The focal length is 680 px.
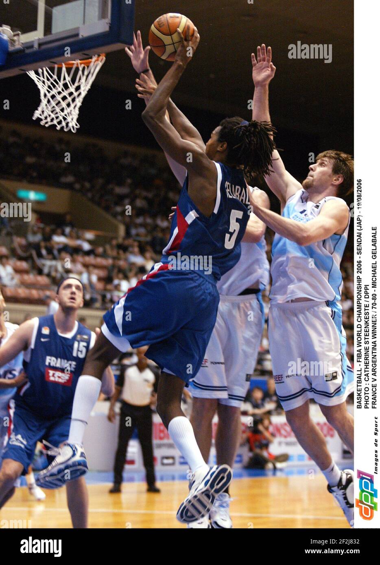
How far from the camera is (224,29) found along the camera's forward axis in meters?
13.5

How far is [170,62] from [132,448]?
870 cm

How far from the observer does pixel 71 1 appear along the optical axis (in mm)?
5422

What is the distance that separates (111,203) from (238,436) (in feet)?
49.7

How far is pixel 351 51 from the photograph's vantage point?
47.2 feet

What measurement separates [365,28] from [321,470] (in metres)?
3.41

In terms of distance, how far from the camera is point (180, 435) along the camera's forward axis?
158 inches

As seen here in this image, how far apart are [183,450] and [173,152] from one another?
1789 mm

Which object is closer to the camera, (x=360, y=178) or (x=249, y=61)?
(x=360, y=178)

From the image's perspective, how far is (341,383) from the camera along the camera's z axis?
5.25 meters

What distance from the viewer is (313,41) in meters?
14.2

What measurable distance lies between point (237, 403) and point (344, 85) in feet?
39.3

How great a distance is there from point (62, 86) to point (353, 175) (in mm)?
2646

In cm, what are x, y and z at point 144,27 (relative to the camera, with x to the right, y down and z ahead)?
(-82, -459, 1223)

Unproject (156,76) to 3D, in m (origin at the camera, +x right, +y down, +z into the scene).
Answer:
(-0.81, -4.99, 16.50)

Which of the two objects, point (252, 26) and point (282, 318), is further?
point (252, 26)

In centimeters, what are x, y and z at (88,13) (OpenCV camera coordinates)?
(-77, -204, 515)

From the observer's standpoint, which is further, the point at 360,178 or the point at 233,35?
the point at 233,35

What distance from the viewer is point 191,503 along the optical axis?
3750 millimetres

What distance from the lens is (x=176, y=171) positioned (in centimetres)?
472

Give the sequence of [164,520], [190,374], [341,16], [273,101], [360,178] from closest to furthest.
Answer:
[190,374] → [360,178] → [164,520] → [341,16] → [273,101]

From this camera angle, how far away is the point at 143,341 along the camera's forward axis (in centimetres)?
416

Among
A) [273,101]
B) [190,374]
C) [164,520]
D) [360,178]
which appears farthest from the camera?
[273,101]
